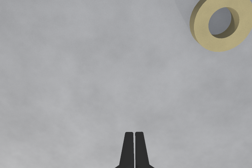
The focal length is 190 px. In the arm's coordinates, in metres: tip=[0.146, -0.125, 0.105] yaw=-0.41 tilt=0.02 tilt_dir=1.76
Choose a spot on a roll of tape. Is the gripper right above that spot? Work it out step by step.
Roll of tape: at (233, 30)
Going straight down, the gripper lands at: (135, 62)
Error right in the image ≈ 0.107 m
Error up in the image ≈ 0.041 m
Image right, in the arm's axes = (cos(yaw), sin(yaw)) = (cos(-0.41), sin(-0.41)) = (0.917, -0.399)
Image up, in the arm's axes = (-sin(yaw), cos(yaw)) = (0.399, 0.917)
Move = error right × image right + error up × image up = 0.107 × (0.917, -0.399) + 0.041 × (0.399, 0.917) = (0.114, -0.005) m
Target = tip + move = (0.146, -0.125) + (0.114, -0.005) = (0.260, -0.130) m
Distance to move = √(0.114² + (-0.005)²) = 0.114 m
Lined up (within 0.02 m)? 0.114 ≥ 0.02, so no
